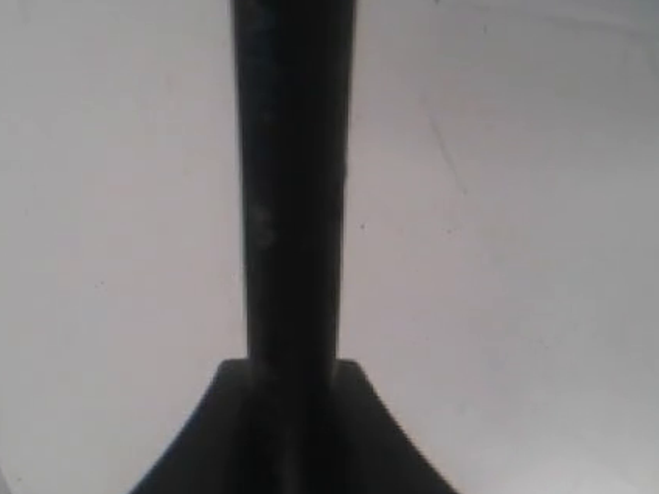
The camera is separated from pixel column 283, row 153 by 79 millimetres.
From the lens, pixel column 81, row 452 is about 344 millimetres away.
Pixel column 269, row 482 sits 82 millimetres from the camera.
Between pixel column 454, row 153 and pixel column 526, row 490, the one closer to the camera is pixel column 454, row 153.
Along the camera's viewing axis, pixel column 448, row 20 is 132 millimetres out.
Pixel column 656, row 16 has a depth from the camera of 115 millimetres.
